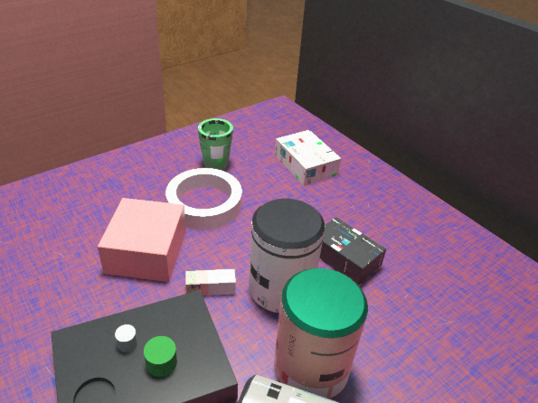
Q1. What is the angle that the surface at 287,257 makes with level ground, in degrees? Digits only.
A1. 90

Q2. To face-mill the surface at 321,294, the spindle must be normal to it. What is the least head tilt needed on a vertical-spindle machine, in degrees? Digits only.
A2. 0

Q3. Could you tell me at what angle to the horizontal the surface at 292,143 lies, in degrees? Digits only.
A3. 0

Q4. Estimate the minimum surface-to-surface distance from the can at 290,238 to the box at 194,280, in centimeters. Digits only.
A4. 1.6

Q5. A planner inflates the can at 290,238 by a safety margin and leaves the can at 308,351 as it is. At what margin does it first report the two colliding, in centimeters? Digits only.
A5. 2.7

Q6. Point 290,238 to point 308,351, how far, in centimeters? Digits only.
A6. 10.9

